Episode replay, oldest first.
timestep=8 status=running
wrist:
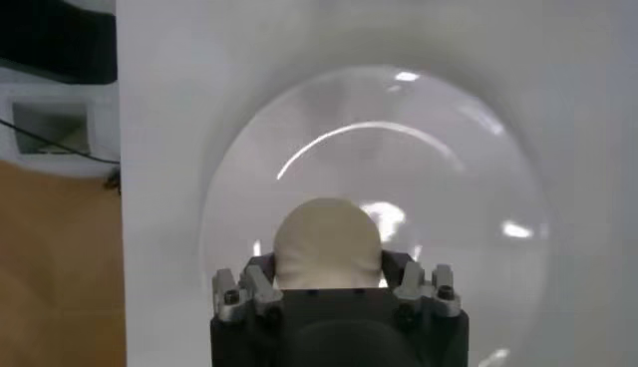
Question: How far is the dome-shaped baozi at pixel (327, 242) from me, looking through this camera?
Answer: Approximately 23.0 cm.

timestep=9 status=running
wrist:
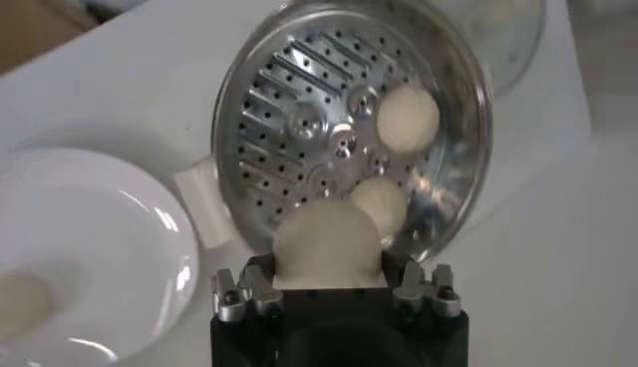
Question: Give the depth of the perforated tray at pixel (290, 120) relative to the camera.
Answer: The perforated tray at pixel (290, 120) sits about 36.6 cm away.

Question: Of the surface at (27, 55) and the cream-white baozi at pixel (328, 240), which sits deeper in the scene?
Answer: The surface at (27, 55) sits farther back.

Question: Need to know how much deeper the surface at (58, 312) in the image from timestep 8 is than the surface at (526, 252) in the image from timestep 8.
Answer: Something like 73.8 cm.

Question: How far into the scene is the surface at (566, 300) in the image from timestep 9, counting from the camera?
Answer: The depth is 70.0 cm.

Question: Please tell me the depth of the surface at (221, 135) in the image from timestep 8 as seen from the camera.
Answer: Roughly 31.6 cm from the viewpoint.

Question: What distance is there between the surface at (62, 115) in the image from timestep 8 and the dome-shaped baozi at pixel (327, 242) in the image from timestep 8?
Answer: About 95.8 cm apart.

